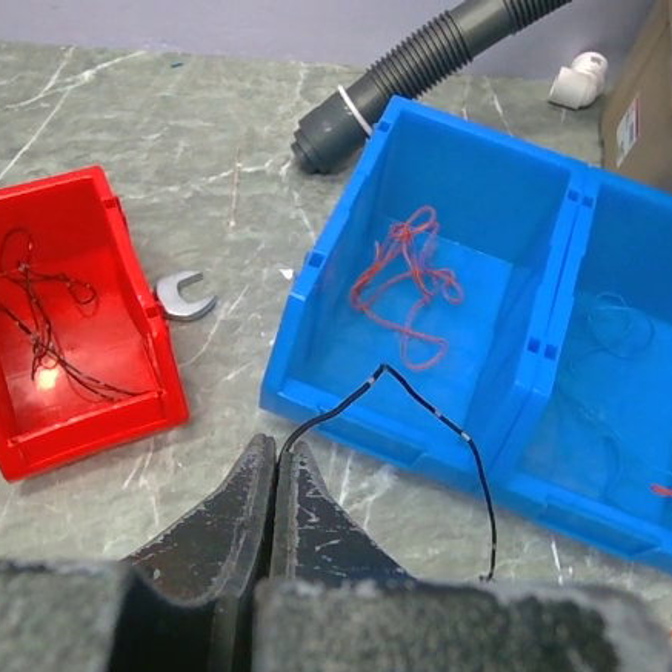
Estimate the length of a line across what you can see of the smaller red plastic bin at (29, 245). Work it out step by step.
True size ≈ 18.3 cm
Edges: (18, 186), (90, 453)
Apparent size = √((90 - 18)² + (453 - 186)²) = 277 px
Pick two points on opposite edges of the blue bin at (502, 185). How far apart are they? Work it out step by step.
True size ≈ 15.2 cm
Edges: (312, 249), (549, 320)
Apparent size = √((549 - 312)² + (320 - 249)²) = 247 px
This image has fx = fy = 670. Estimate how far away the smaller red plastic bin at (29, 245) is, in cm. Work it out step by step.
Depth = focal length · true size / apparent size = 670 · 18.3 / 277 = 44.3 cm
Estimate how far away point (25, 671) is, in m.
0.031
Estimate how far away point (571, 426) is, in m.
0.496
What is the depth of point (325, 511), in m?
0.099
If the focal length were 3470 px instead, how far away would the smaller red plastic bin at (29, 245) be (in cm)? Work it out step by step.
Depth = focal length · true size / apparent size = 3470 · 18.3 / 277 = 229.2 cm
